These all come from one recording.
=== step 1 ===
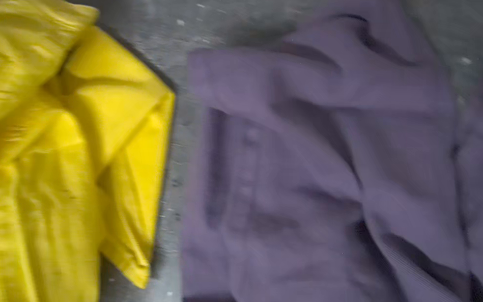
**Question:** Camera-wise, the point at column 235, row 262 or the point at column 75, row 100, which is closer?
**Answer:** The point at column 235, row 262.

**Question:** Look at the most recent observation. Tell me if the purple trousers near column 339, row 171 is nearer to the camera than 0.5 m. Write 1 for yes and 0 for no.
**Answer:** 1

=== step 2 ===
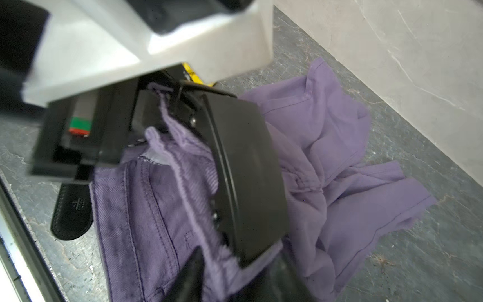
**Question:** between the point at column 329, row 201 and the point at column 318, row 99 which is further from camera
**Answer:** The point at column 318, row 99.

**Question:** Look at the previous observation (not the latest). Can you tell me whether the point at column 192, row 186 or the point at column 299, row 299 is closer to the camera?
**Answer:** The point at column 299, row 299.

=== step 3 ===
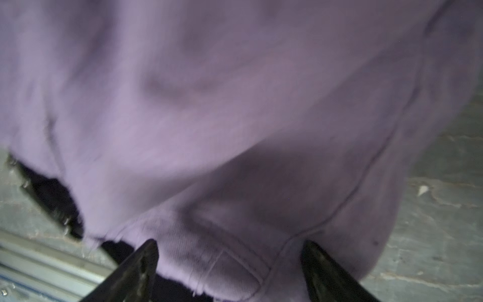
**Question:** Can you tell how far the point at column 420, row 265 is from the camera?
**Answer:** 0.120 m.

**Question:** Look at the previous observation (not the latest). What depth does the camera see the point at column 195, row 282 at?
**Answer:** 0.070 m.

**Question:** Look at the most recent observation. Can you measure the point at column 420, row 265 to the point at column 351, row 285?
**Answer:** 0.105 m.

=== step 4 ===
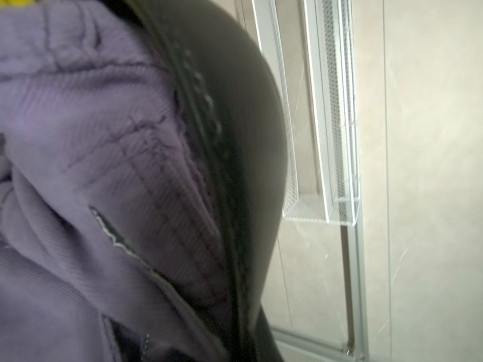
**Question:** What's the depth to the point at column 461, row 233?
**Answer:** 0.368 m.

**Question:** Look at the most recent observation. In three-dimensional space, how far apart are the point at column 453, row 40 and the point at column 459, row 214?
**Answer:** 0.262 m.

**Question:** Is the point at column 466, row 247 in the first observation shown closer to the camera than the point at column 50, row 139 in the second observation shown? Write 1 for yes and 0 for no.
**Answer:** 0

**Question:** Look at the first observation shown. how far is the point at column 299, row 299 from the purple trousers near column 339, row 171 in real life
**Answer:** 0.098 m.

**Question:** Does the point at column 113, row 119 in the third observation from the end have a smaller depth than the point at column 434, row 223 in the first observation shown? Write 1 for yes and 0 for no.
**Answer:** 1

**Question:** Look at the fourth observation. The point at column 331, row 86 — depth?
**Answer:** 0.382 m.

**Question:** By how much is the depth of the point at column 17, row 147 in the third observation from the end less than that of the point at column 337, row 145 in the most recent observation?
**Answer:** 0.114 m.

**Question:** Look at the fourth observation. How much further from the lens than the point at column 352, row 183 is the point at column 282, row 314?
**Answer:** 0.250 m.

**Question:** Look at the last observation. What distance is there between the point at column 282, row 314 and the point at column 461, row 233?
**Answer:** 0.491 m.

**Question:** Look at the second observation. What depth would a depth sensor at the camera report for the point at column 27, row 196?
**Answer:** 0.266 m.

